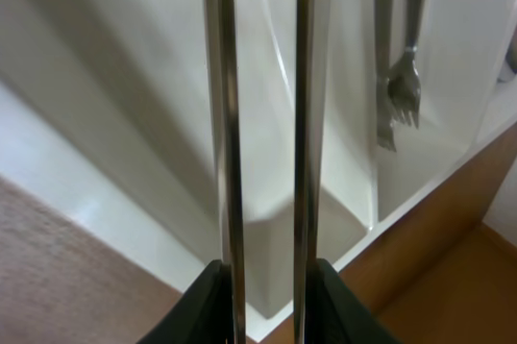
Which way should I jog the tool to line it up with the fork seen at (403, 84), left or right?
right
